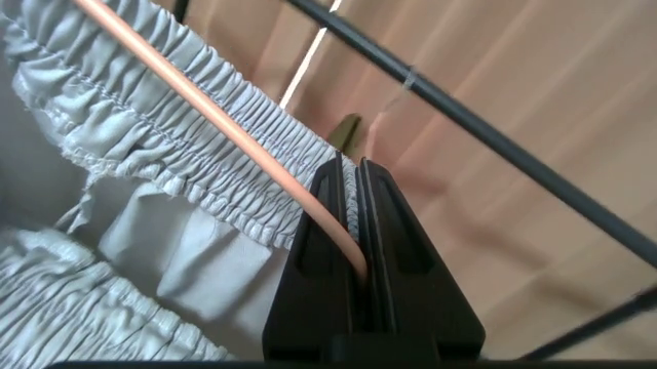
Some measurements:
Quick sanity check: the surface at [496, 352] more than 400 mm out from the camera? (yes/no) yes
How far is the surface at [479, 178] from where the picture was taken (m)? Estimated at 0.616 m.
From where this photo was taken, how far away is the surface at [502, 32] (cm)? Depth: 50.0 cm.
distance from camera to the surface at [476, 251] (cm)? Estimated at 69.2 cm.
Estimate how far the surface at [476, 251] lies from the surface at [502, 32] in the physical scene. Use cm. ~41.8 cm
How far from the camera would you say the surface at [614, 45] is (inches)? Estimated at 17.9 in.
